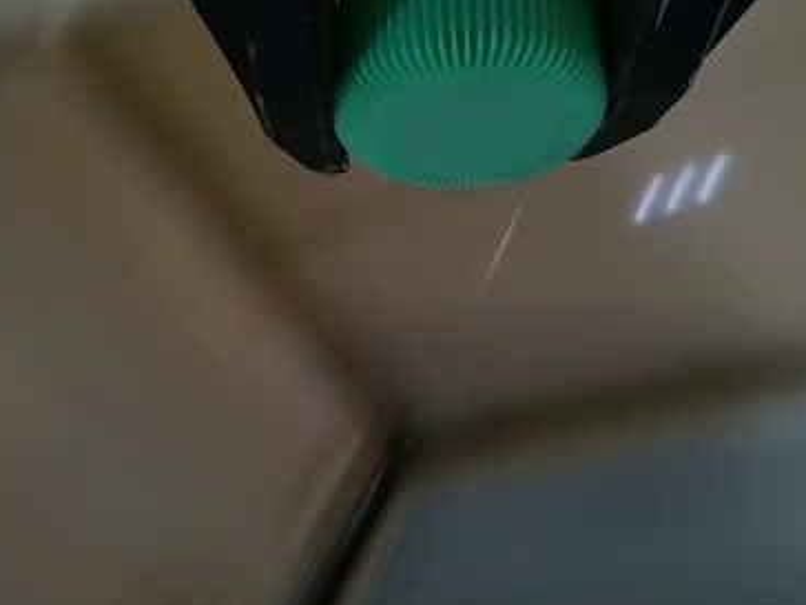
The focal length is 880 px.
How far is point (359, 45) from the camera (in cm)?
8.2
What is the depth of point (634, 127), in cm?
8.9
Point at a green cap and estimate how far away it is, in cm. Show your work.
Pixel: (470, 63)
Edges: (337, 49), (601, 49)
Apparent size = 601 - 337 = 264 px
Real size: about 2.5 cm
Depth = focal length * real size / apparent size = 880 * 2.5 / 264 = 8.3 cm
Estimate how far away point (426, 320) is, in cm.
84.9
